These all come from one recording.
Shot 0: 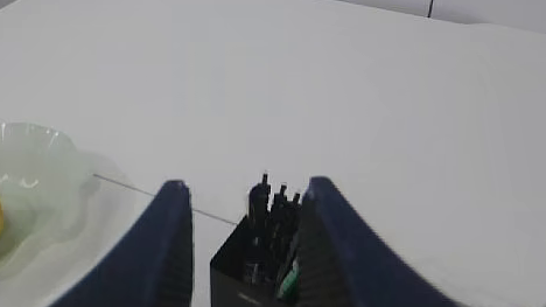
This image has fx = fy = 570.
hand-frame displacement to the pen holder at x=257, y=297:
1.4 centimetres to the right, 25.4 centimetres down and 22.2 centimetres forward
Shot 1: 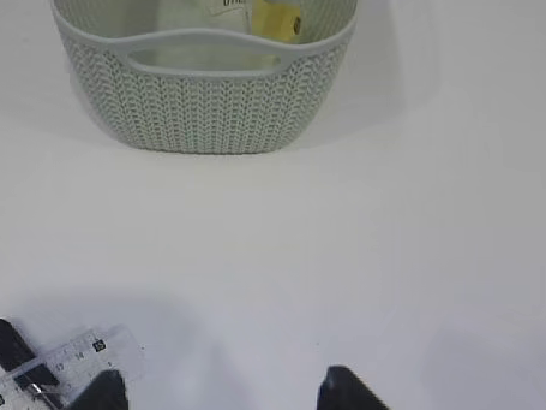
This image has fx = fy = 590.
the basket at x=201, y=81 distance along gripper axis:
19.1 centimetres
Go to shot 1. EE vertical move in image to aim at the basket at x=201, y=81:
Up
